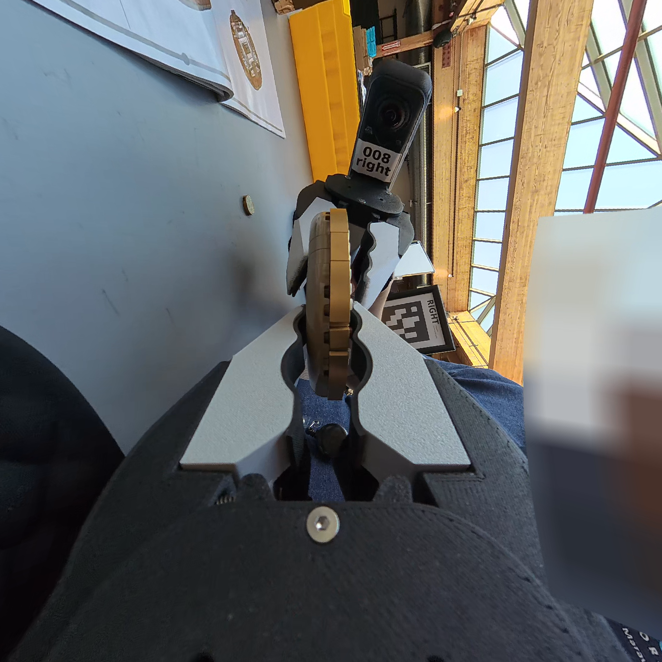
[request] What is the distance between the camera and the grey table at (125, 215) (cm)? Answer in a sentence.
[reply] The camera sees the grey table at (125, 215) at a depth of 11.6 cm.
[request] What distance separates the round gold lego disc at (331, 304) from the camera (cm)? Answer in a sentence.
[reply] The round gold lego disc at (331, 304) is at a depth of 11.0 cm.
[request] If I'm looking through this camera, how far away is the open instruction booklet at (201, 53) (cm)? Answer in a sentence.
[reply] The estimated depth of the open instruction booklet at (201, 53) from the camera is 16.1 cm.
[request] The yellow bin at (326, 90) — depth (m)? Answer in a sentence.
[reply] Measured from the camera, the yellow bin at (326, 90) is 0.496 m away.
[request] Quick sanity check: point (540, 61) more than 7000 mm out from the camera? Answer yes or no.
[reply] no
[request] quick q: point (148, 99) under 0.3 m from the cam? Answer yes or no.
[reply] yes
